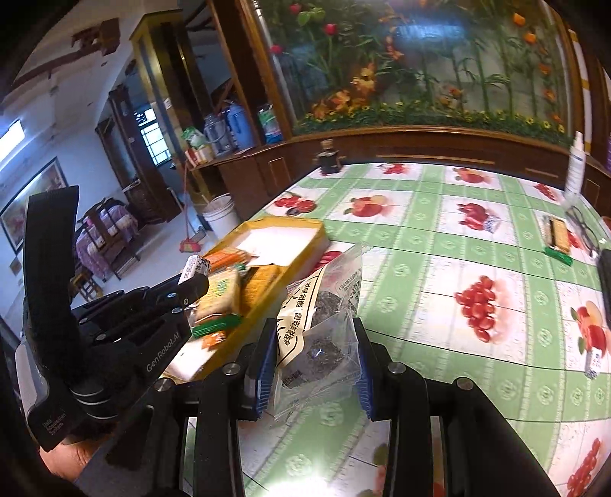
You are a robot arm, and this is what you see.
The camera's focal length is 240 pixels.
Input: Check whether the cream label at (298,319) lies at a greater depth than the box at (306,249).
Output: No.
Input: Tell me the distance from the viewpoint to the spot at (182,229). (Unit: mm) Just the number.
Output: 2744
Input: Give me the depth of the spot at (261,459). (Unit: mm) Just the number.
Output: 154
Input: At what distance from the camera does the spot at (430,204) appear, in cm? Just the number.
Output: 38.7
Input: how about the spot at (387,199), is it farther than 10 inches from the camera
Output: Yes.
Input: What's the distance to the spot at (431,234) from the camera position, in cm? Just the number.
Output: 32.5
